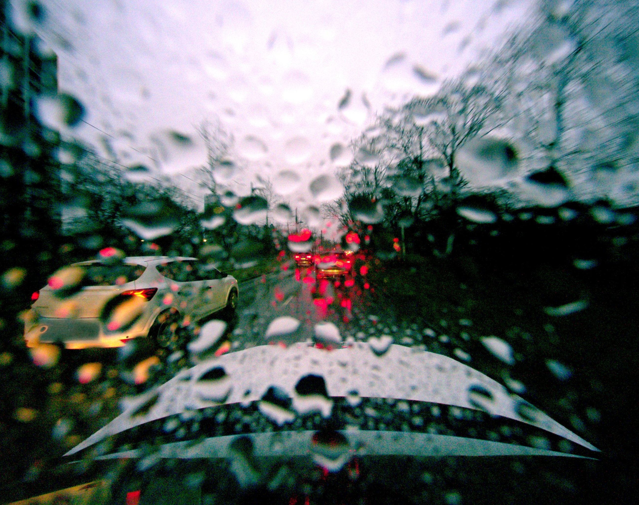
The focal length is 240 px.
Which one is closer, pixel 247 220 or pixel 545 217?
pixel 545 217

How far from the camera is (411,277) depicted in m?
10.8

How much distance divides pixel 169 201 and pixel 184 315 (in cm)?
2247

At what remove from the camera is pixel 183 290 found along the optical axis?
4.16m

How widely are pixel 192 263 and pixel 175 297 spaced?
98cm

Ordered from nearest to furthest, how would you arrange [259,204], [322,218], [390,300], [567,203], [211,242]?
1. [390,300]
2. [567,203]
3. [211,242]
4. [259,204]
5. [322,218]

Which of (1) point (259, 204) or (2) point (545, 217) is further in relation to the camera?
(1) point (259, 204)

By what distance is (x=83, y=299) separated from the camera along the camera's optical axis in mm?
2722

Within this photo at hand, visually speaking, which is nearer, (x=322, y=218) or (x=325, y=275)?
(x=325, y=275)

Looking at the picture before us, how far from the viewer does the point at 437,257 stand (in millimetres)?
12116

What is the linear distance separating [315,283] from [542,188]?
40.7ft

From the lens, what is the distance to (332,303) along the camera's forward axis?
36.7 feet

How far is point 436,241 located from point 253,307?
1365 cm

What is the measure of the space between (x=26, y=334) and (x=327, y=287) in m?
9.37

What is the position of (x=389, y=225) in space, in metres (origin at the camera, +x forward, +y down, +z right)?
(35.45, -3.79, 9.68)

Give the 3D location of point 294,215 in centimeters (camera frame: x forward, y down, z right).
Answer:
(3248, -472, -398)

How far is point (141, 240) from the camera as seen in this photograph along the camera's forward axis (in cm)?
3841

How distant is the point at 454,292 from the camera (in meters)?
7.09

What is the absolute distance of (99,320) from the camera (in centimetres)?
274

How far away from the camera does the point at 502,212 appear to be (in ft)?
34.7

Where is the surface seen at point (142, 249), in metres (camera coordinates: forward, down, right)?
(35.49, -0.26, -26.90)

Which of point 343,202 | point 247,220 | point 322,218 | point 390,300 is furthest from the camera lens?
point 247,220

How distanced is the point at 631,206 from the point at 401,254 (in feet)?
32.5
